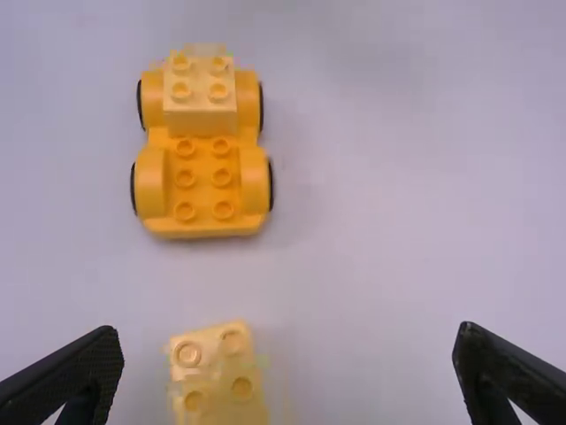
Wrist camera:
Query: Along the gripper's forward direction, how far do the fingertips have left to the pale-yellow plastic block at (199, 105) (centimeters)? Leave out the unit.
Result: 8.4
Query: Across and up/down, how far is the pale-yellow plastic block at (199, 105) from where the TCP is pointing (centimeters)? Leave out the unit. Use signs: + is right and down.
Result: -3.8, -5.1
